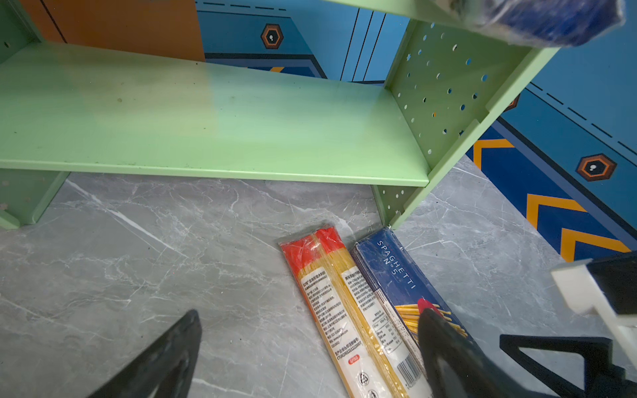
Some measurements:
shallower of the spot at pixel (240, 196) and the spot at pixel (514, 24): The spot at pixel (514, 24)
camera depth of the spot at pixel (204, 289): 27.5 centimeters
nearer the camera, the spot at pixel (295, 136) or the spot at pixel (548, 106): The spot at pixel (295, 136)
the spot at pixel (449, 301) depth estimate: 32.2 centimeters
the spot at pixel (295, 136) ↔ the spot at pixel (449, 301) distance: 30.8 centimeters
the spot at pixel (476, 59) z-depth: 22.2 centimeters
